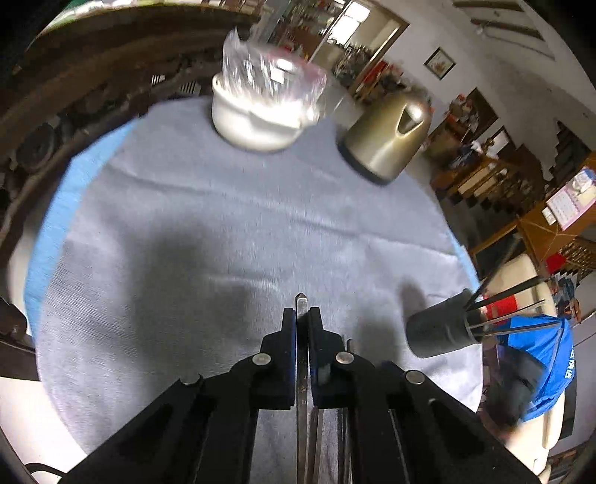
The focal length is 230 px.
Checking pixel column 150, row 370 against pixel column 189, row 103, the one with less depth is pixel column 150, row 370.
From the camera, pixel column 344, row 129 is more distant than pixel column 162, row 212 by 34.1 centimeters.
From where the picture was taken, pixel column 254, row 207 is about 27.0 centimeters away.
The distance from the camera to pixel column 230, row 315 is 19.7 centimeters.
Pixel column 257, row 275 appears at a camera distance of 22.9 centimeters.
